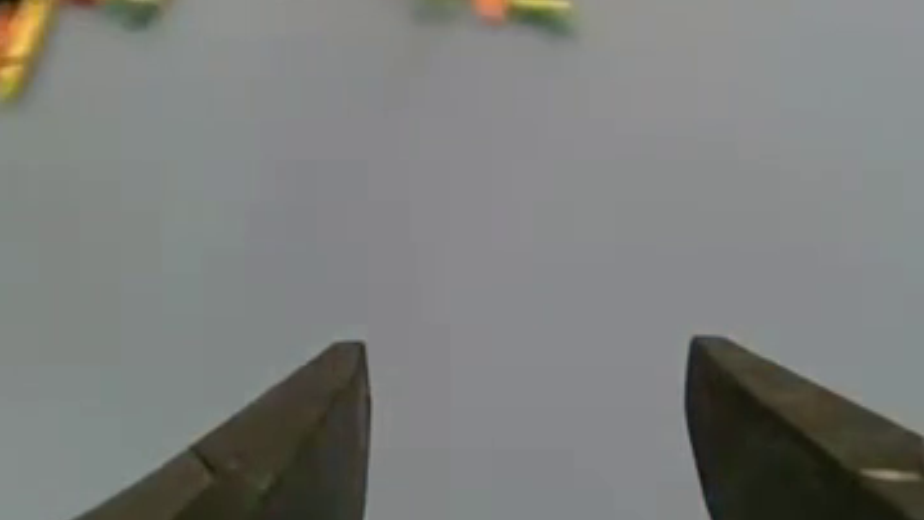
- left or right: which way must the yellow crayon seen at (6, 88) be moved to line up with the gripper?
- Right.
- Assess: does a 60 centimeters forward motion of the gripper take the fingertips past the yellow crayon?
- Yes.
